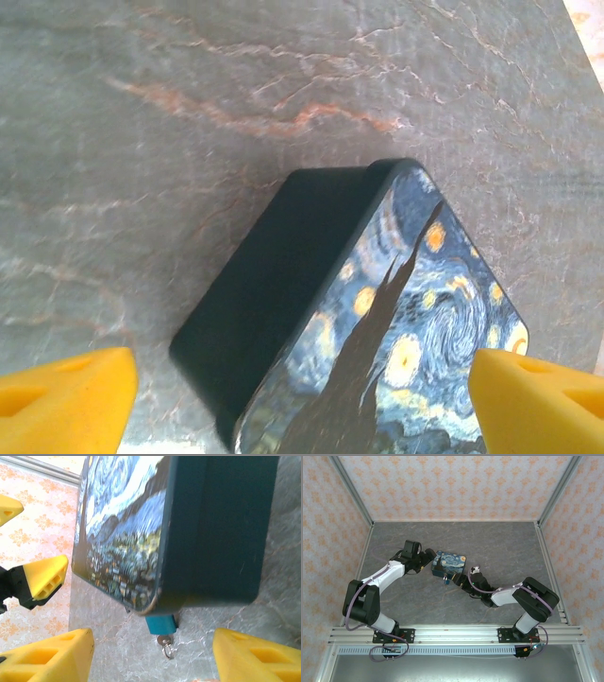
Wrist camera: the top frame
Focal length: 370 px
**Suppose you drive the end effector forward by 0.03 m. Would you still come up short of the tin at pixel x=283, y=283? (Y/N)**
Y.

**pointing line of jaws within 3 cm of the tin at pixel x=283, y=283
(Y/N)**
Y.

